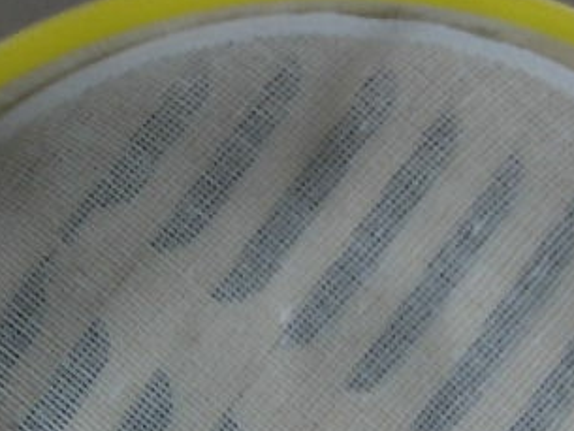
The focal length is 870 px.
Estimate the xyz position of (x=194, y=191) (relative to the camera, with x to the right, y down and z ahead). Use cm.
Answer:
(-1.8, -0.5, 17.1)

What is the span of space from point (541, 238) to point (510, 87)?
0.032m

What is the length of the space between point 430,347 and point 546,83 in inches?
2.18

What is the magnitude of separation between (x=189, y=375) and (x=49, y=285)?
0.033 m

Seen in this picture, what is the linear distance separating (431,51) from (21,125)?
0.250ft

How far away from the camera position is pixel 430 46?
158mm

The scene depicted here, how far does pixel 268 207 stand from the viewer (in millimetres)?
172

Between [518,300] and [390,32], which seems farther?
[518,300]

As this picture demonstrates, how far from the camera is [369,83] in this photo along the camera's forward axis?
165 millimetres

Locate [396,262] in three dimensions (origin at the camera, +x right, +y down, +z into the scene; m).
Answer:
(0.021, 0.009, 0.174)

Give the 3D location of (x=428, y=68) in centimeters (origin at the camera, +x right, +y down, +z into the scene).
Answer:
(2.6, -2.7, 16.1)

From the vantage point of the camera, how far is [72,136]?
0.163 meters

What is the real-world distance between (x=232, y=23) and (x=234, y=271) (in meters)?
0.050

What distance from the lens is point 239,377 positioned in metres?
0.173

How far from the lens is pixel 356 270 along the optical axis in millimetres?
173

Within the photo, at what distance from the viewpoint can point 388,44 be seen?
6.22 inches

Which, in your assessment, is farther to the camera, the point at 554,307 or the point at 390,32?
the point at 554,307

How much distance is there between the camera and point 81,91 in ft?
0.517

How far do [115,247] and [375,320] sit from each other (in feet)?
0.174

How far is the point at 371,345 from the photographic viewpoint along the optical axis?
0.569 ft
